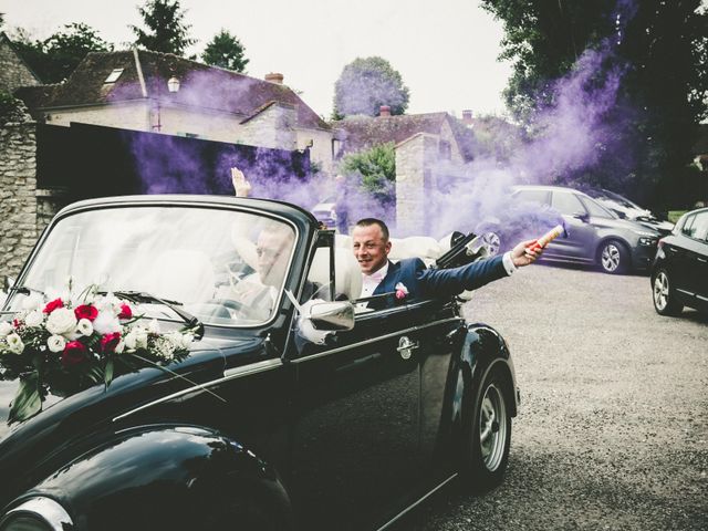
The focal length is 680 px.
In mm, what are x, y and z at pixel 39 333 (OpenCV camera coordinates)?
(-1128, 244, 2434)

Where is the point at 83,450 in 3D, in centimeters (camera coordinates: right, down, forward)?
(-85, 58, 213)

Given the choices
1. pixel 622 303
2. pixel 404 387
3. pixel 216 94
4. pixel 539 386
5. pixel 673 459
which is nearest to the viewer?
pixel 404 387

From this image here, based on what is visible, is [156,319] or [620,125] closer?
[156,319]

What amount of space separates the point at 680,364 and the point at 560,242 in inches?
382

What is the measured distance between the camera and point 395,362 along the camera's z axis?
3465mm

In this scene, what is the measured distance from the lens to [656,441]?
5453 mm

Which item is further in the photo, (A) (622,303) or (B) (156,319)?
(A) (622,303)

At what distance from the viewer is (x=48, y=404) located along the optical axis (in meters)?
2.22

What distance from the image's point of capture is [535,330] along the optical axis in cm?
1008

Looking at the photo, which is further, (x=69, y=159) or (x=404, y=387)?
(x=69, y=159)

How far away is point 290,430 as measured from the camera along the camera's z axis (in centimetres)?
273

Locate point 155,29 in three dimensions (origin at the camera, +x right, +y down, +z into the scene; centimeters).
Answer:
(-1541, -1832, 5266)

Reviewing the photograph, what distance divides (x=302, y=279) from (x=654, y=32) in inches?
752

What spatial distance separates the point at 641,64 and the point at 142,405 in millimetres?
19993

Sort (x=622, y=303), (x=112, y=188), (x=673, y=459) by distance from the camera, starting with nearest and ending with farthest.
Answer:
(x=673, y=459), (x=622, y=303), (x=112, y=188)

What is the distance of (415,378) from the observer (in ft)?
12.0

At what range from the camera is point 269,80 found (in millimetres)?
40469

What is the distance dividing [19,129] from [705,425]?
1285 centimetres

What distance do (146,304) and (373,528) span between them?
4.89 feet

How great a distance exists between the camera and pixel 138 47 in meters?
52.8

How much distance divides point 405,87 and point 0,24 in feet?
116

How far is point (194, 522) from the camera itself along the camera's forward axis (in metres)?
2.12
